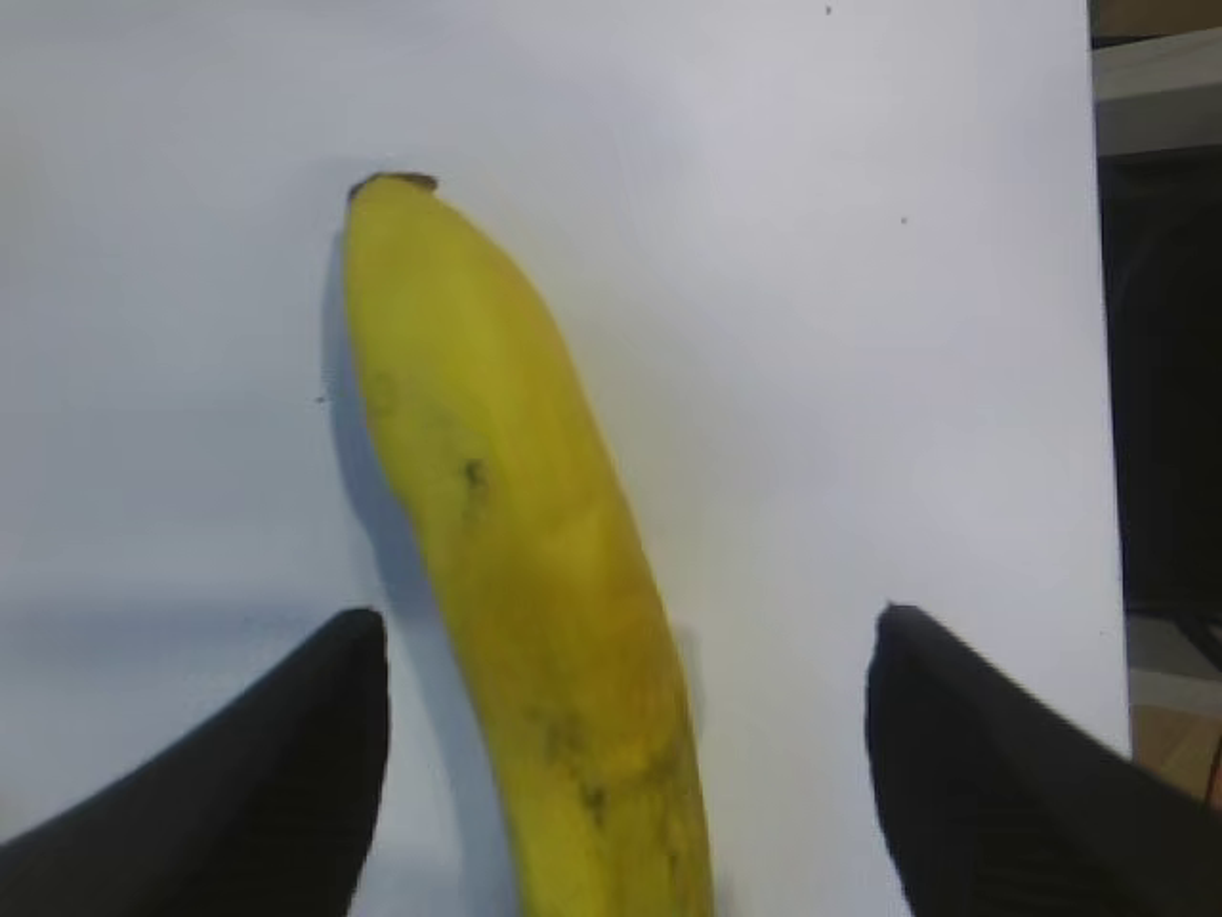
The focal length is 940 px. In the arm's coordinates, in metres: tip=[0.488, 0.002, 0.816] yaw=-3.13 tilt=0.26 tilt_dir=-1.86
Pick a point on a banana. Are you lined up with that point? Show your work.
Banana: pixel (526, 572)
Spot straight below the gripper: (623, 661)
Offset right in the image ≈ -0.014 m
Offset up in the image ≈ 0.013 m
Image right, in the arm's axes = (cos(yaw), sin(yaw)) = (cos(-3.13), sin(-3.13)) = (-1.000, -0.012)
Image up, in the arm's axes = (-sin(yaw), cos(yaw)) = (0.012, -1.000)
Move = offset right × image right + offset up × image up = -0.014 × (-1.000, -0.012) + 0.013 × (0.012, -1.000) = (0.014, -0.013) m
New position = tip + move = (0.488, 0.002) + (0.014, -0.013) = (0.502, -0.011) m
Length of the move = √(0.014² + (-0.013)²) = 0.019 m
Lined up (within 0.02 m)? 0.019 < 0.02, so yes
